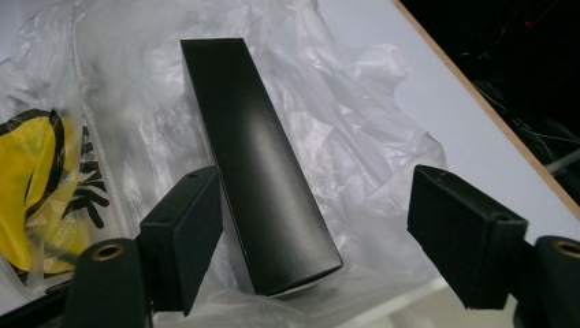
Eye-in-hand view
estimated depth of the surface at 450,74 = 15.8 inches
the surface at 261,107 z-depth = 7.6 inches
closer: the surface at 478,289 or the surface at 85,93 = the surface at 478,289
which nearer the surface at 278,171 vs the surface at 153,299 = the surface at 153,299
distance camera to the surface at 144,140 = 8.1 inches
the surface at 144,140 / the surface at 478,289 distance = 8.1 inches
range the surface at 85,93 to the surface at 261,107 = 4.4 inches
